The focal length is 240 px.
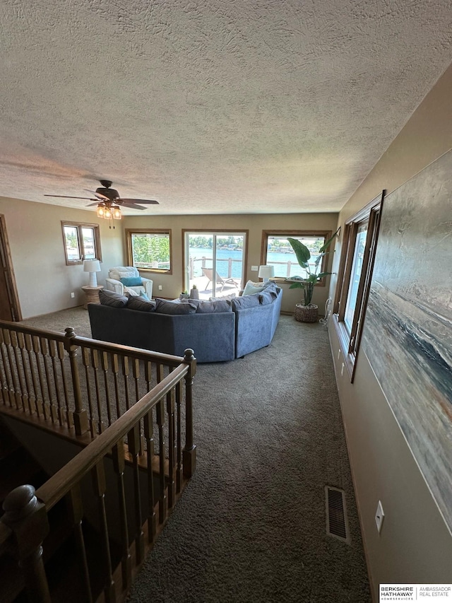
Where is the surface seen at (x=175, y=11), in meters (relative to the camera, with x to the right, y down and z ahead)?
(-0.17, -0.97, 0.81)

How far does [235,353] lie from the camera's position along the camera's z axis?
3578 mm

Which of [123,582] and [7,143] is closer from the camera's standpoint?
[123,582]

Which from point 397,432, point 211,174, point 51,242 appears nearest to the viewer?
point 397,432

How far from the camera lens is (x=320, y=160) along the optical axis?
2262 mm

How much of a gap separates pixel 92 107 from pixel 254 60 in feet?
3.33

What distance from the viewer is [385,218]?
1603 millimetres

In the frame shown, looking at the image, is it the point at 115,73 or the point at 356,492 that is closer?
the point at 115,73

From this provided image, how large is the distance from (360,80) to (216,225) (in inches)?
215

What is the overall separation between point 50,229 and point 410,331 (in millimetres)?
6653

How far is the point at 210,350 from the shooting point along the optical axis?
11.2 feet

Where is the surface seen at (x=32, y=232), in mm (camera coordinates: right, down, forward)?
(-4068, -1443, 5105)

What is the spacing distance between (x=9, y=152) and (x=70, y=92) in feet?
4.93

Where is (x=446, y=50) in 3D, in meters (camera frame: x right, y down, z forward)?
(0.86, -0.98, 0.94)

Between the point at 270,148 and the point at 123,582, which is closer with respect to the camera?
the point at 123,582

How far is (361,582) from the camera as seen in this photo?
1.25 metres

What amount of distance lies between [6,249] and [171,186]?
3764 millimetres

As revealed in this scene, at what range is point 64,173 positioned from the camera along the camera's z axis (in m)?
2.88

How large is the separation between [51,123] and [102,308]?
2.46m

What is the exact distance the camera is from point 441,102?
1.06 meters

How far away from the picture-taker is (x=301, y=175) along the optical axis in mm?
2729

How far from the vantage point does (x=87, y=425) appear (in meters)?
2.22

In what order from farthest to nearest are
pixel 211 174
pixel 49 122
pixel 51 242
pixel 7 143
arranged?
pixel 51 242
pixel 211 174
pixel 7 143
pixel 49 122
